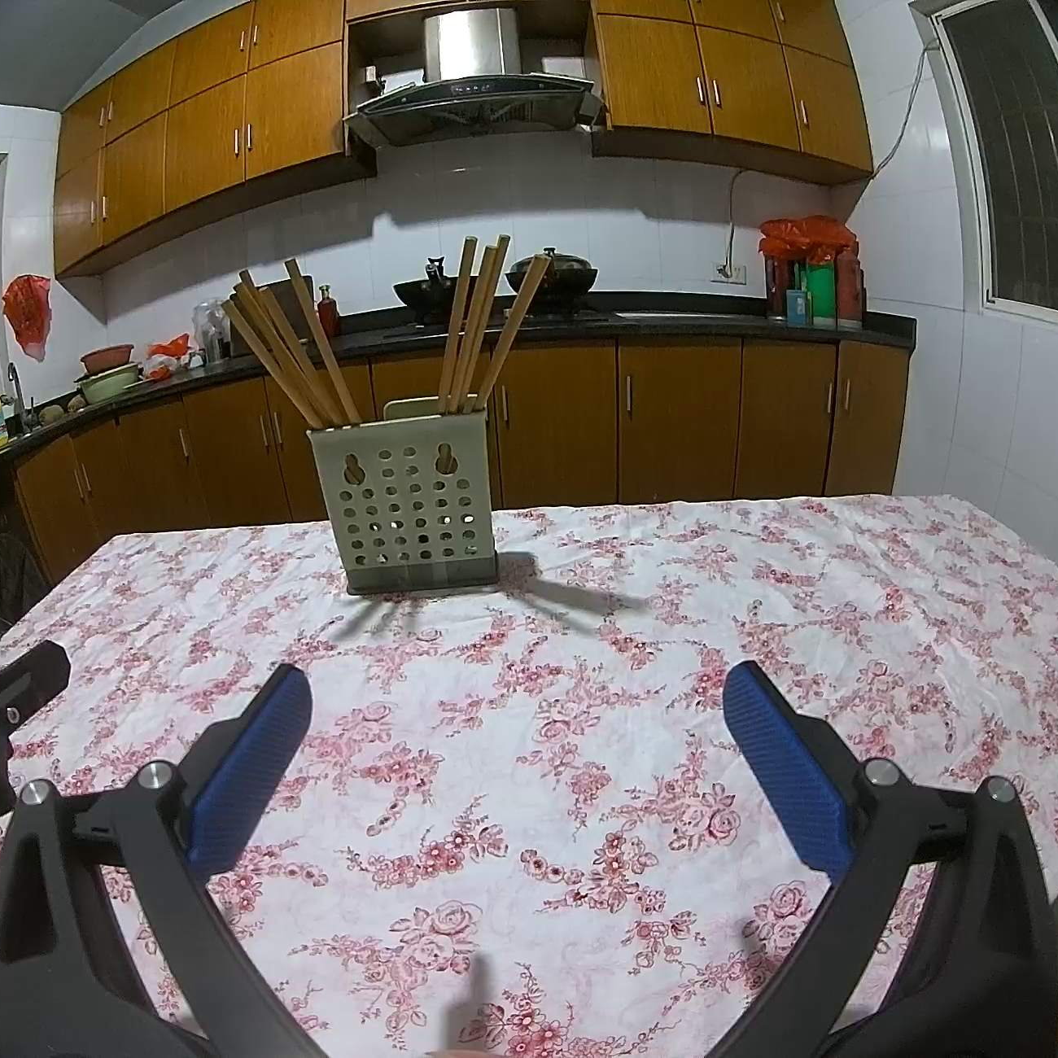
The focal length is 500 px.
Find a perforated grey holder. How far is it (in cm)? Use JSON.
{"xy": [406, 483], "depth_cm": 36.6}
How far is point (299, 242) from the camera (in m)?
1.743
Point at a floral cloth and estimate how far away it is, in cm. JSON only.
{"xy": [519, 839], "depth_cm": 20.3}
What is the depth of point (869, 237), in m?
1.425
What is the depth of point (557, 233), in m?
1.757
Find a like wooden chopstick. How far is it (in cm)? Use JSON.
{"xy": [537, 266], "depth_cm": 27.6}
